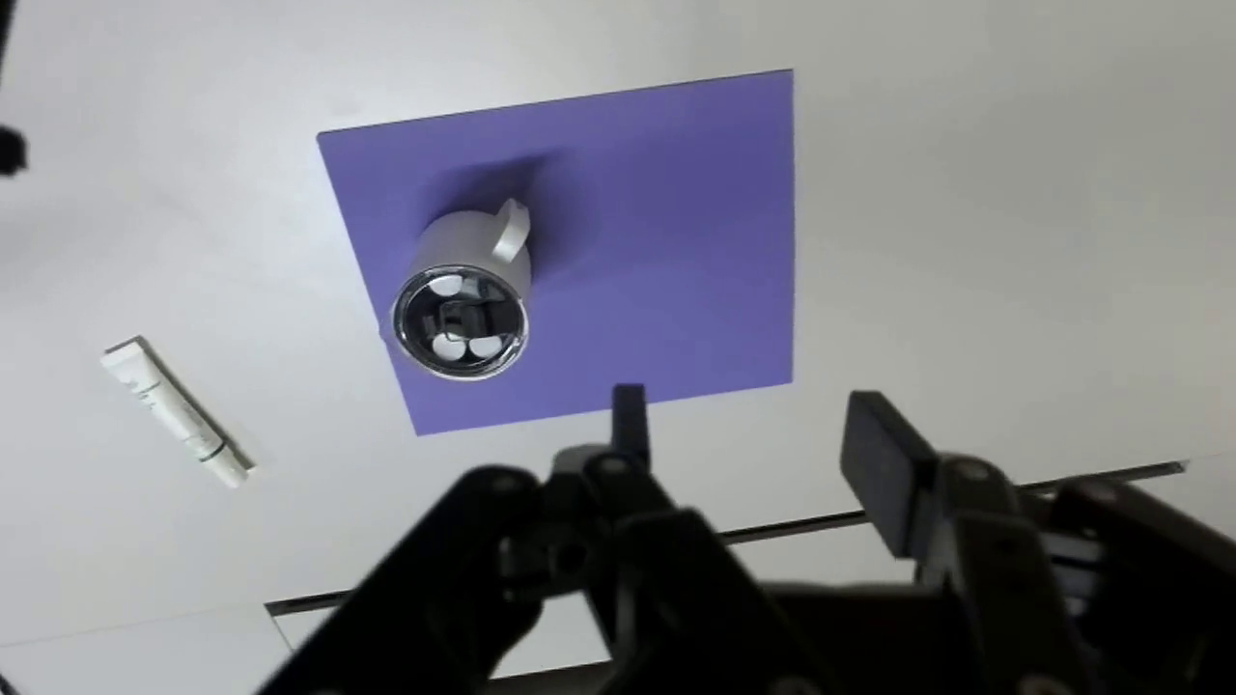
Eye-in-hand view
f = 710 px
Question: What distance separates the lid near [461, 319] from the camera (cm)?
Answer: 45.2

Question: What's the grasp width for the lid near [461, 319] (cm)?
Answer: 8.2

